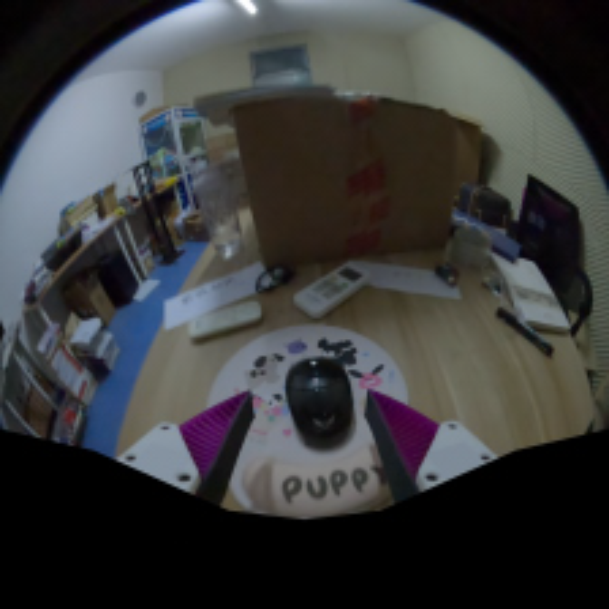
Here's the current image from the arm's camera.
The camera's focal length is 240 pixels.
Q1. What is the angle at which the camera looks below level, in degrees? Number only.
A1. 41

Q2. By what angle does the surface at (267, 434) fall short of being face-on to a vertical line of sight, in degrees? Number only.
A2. 2

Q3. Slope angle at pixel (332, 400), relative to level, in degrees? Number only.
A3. 22

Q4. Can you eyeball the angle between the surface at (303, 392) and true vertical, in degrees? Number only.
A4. 68

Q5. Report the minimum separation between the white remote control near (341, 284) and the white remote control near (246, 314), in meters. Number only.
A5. 0.052

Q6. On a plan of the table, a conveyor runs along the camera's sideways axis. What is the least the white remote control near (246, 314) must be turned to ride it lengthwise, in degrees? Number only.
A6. 17

